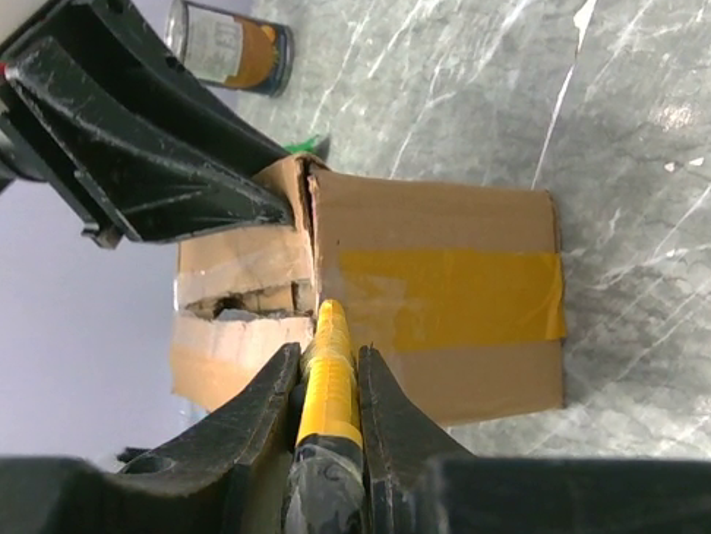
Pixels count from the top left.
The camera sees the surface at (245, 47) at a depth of 548 millimetres.
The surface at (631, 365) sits 250 millimetres from the camera.
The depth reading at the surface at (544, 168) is 297 millimetres.
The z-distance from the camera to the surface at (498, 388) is 254 millimetres.
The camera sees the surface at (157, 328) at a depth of 825 millimetres.
